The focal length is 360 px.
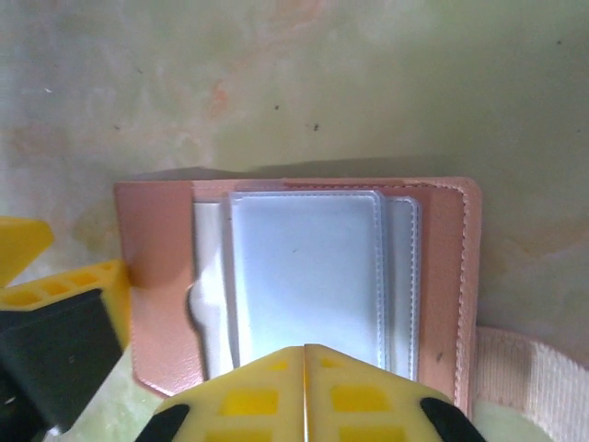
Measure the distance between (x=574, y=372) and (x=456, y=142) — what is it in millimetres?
67

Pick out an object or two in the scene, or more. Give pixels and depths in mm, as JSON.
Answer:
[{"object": "beige strap", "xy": [534, 377], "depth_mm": 96}]

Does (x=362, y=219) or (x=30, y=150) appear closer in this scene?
(x=362, y=219)

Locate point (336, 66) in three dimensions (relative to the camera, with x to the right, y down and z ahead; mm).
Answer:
(12, -48, 111)

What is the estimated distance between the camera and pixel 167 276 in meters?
0.16

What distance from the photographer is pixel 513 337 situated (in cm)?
9.7

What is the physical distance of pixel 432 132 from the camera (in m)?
0.10

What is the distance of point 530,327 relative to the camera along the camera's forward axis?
94mm

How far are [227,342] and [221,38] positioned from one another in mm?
117

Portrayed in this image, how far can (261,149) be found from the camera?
0.13 meters

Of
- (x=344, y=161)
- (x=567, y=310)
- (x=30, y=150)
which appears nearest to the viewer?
(x=567, y=310)

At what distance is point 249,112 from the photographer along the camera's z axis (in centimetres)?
13.0

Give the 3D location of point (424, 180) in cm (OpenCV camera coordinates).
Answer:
(3.7, -1.2, 10.2)

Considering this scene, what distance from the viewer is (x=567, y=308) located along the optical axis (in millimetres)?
90

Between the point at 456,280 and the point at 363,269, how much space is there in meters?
0.03

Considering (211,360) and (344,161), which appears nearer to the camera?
(344,161)

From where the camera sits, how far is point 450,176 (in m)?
0.10

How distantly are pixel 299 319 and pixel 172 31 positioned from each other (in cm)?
12.3
